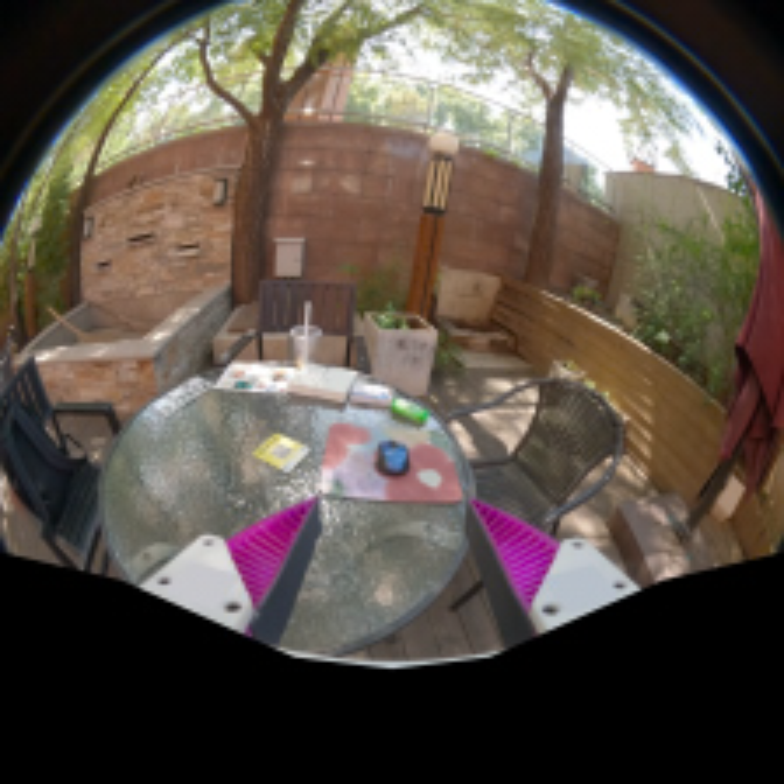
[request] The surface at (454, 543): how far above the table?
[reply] 0.0 cm.
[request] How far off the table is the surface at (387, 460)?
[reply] 3.4 cm.
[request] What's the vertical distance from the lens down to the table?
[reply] 40.2 cm.
